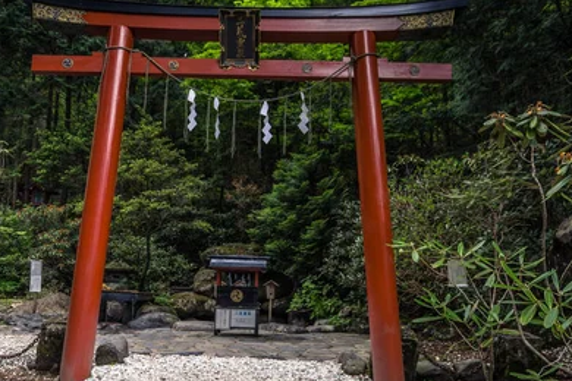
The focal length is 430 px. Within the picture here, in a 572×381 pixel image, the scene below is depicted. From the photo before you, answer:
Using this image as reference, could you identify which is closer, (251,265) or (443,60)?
(251,265)

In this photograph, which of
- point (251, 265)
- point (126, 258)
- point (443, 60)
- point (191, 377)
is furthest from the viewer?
point (126, 258)

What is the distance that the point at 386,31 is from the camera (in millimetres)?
4985

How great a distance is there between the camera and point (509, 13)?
8.00 metres

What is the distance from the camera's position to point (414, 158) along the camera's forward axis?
7.99m

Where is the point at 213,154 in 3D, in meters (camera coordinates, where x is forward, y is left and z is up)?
(17.09, 2.96, 1.41)

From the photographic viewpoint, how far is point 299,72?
17.5ft

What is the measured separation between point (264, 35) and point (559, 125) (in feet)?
10.5

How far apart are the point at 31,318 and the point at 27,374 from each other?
5762 millimetres

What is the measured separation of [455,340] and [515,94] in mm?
4966

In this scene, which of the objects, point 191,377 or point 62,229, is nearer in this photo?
point 191,377

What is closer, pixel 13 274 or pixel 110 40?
pixel 110 40

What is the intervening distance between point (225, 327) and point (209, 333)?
0.52m

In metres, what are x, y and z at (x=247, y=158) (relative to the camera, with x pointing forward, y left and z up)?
(17.86, 1.67, 1.27)

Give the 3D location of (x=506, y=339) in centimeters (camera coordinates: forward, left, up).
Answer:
(448, -220, -151)

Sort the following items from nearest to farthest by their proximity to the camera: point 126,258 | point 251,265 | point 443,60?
point 251,265 < point 443,60 < point 126,258

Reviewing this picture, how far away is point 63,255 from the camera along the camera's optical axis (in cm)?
1177

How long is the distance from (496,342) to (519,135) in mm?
2485

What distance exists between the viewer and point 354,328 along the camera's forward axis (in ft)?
29.0

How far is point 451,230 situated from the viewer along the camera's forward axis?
21.4 ft

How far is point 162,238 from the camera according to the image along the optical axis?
13807 mm

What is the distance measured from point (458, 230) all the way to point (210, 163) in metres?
12.1

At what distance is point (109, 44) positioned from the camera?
466 centimetres
